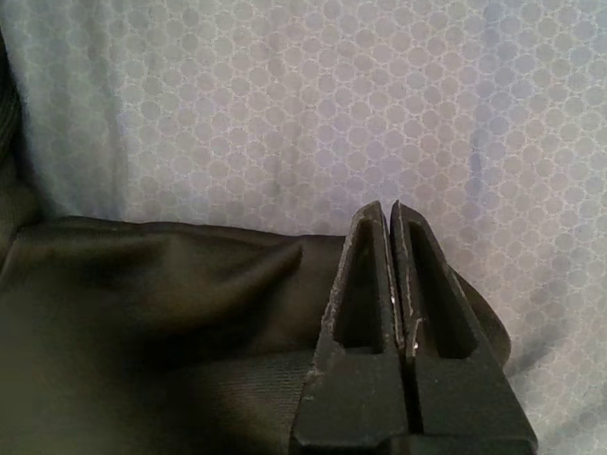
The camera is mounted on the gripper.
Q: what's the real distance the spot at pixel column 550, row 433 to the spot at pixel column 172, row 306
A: 15.4 cm.
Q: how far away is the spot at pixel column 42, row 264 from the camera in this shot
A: 16.0 cm.
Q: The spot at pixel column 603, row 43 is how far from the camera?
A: 14.8 cm.
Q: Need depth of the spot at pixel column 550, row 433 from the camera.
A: 16.9 cm.
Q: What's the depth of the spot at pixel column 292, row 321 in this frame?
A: 16.2 cm.
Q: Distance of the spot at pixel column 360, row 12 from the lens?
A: 15.9 cm.
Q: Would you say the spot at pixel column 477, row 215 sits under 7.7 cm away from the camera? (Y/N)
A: N.
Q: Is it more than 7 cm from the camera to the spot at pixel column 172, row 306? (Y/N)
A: Y.
